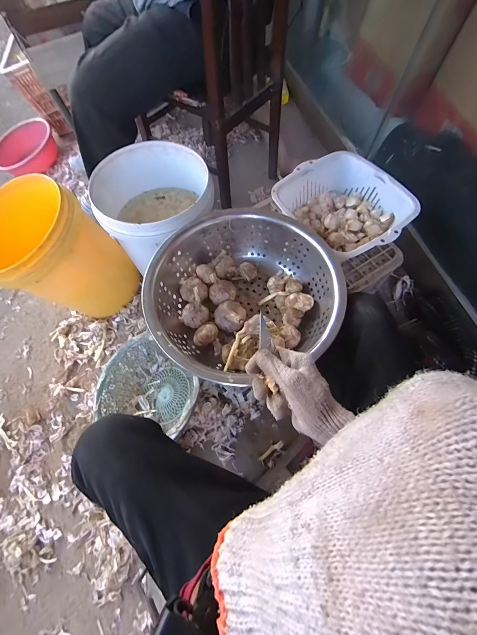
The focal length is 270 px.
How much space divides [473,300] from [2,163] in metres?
2.17

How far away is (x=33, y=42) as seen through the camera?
3.340ft

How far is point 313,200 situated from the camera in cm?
73.9

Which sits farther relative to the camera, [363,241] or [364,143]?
[364,143]

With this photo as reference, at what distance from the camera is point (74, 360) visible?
3.187 feet

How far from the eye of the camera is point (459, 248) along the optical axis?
68.3cm

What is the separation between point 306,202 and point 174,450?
672 millimetres

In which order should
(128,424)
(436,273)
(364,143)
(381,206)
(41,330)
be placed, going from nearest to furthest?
(128,424), (381,206), (436,273), (364,143), (41,330)

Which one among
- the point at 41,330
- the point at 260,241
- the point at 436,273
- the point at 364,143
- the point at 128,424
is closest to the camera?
the point at 128,424

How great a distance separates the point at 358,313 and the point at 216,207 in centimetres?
90.1

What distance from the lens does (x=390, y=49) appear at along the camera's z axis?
897 mm

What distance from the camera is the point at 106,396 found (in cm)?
84.4

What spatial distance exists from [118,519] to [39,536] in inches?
27.72

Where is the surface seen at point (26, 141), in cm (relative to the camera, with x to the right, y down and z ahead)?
(-118.6, -98.3, 152.5)

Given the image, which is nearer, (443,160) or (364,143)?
(443,160)

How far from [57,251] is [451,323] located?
1.03m

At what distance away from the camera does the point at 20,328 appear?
3.672 ft

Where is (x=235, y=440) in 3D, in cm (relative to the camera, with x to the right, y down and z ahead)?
(-0.9, 35.1, 77.6)

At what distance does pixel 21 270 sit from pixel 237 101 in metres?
0.78

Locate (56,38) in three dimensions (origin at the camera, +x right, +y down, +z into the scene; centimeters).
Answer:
(-70.4, -107.6, 105.3)

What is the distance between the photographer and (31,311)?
1136mm

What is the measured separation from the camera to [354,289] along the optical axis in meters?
0.62

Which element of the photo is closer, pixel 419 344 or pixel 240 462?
pixel 419 344
